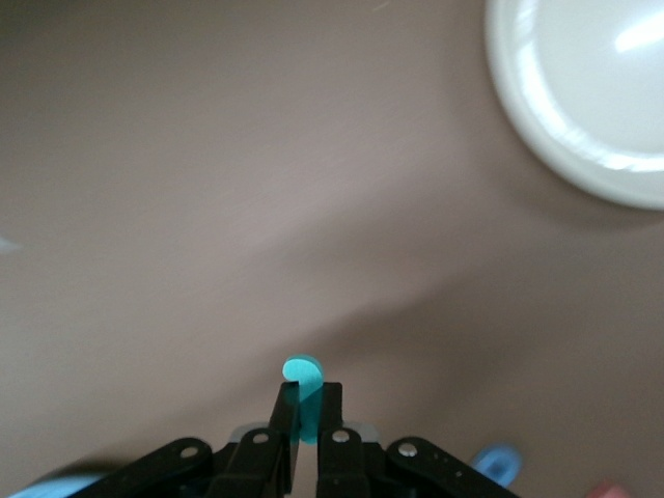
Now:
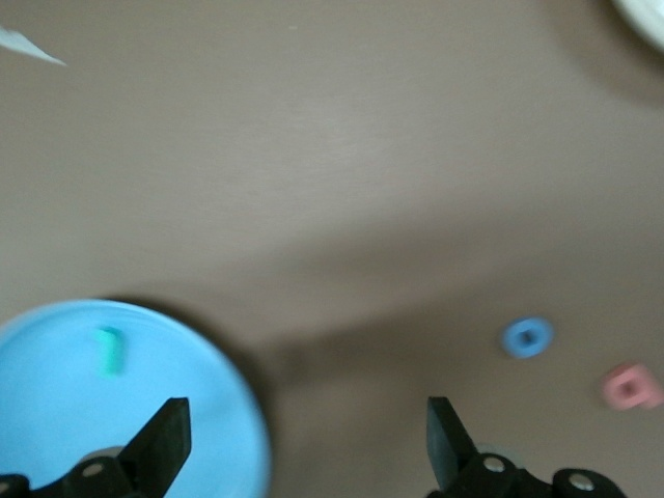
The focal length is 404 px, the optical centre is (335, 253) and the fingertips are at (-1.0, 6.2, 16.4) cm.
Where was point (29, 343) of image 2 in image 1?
out of view
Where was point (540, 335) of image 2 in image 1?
[511, 464]
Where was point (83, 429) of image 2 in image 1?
out of view
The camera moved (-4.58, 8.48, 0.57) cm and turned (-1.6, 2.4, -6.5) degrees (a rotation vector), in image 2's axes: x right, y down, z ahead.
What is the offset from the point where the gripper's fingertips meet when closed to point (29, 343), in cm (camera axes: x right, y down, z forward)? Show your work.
In image 1: out of view, so can't triangulate
Estimated depth: about 25.6 cm
Right of the camera: about -19.6 cm
Down from the camera: about 5.8 cm
From the fingertips = (right, down, depth) - fingertips = (-19.6, 5.8, 25.6) - (-1.0, 6.2, 16.4) = (-18.6, -0.4, 9.2) cm
Between the fingers? no
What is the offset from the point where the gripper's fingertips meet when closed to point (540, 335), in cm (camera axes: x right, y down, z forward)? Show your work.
In image 1: (511, 464)
Lens distortion: small
With the camera's turn undone = (511, 464) rotated by (1.6, -2.4, 6.5) degrees = (465, 464)
Shift in y = 464 - 335 = 129 px
Pixels from centre = 464 - 253 = 211 px
Depth = (focal length * move down - pixels from centre * move ahead) / shift = (404 * 8.48 - 211 * 0.57) / 129 = (3425.92 - 120.27) / 129 = 3305.65 / 129 = 25.6 cm
Right of the camera: about 13.1 cm
Down from the camera: about 5.3 cm
From the fingertips = (right, down, depth) - fingertips = (13.1, 5.3, 25.6) - (-1.0, 6.2, 16.4) = (14.1, -0.9, 9.2) cm
Between the fingers? no
